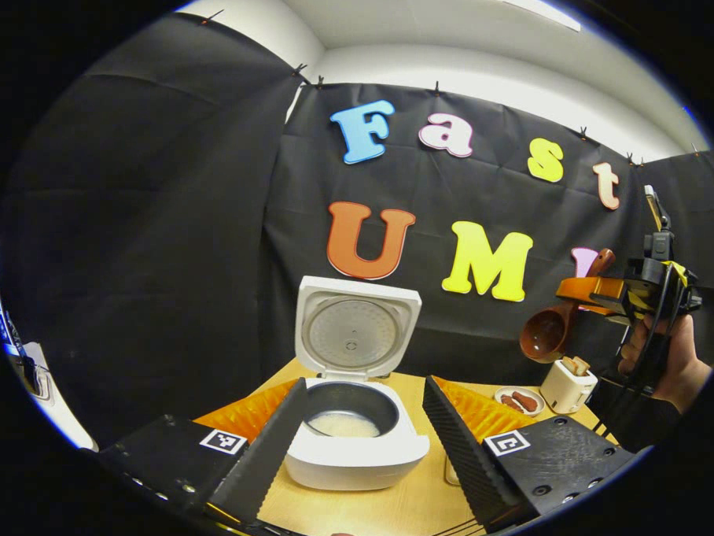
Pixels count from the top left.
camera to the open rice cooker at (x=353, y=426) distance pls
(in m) About 0.423 m
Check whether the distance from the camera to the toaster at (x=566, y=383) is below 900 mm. Yes
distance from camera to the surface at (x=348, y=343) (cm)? About 47.2 cm
